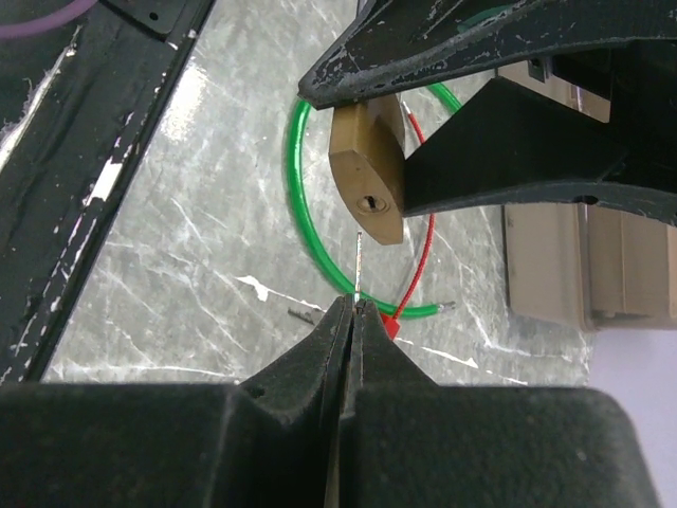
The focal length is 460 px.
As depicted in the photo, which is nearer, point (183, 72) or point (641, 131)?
point (641, 131)

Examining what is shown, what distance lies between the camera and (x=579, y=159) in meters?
0.155

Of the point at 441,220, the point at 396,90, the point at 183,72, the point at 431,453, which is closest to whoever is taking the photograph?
the point at 431,453

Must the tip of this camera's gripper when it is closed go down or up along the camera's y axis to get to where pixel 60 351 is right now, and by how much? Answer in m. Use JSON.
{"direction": "down", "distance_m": 0.049}

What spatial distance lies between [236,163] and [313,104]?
27.4cm

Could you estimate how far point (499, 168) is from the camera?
0.167 meters

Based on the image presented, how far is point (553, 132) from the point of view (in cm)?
16.4

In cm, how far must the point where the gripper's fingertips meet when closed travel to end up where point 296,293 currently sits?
28.2

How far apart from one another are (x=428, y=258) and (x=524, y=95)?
0.351 metres

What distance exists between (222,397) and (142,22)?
39.6 cm

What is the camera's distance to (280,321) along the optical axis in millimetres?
417

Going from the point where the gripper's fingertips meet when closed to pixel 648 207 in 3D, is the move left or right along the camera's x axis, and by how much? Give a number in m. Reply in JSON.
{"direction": "right", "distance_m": 0.102}

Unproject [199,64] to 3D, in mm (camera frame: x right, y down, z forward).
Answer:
(-114, -156, 384)

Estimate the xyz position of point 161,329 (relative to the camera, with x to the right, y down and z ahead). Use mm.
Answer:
(-135, 58, 363)

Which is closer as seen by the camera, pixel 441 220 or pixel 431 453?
pixel 431 453

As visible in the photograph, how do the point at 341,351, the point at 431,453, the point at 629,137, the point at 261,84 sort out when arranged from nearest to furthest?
1. the point at 431,453
2. the point at 341,351
3. the point at 629,137
4. the point at 261,84

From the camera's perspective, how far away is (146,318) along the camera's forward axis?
0.357 metres

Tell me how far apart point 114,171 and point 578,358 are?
0.676 meters

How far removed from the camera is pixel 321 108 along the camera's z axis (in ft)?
0.454

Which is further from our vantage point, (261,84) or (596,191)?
(261,84)

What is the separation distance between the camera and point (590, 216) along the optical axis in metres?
0.495

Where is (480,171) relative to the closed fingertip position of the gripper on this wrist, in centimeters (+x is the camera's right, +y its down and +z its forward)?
(4.8, -4.9, 2.0)

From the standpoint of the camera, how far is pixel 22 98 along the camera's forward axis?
1.034 feet

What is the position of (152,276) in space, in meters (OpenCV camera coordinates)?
(-0.141, 0.017, 0.360)

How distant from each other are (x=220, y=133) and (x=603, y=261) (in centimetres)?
42.0

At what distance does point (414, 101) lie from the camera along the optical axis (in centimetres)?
51.4

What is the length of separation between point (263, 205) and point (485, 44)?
0.316 meters
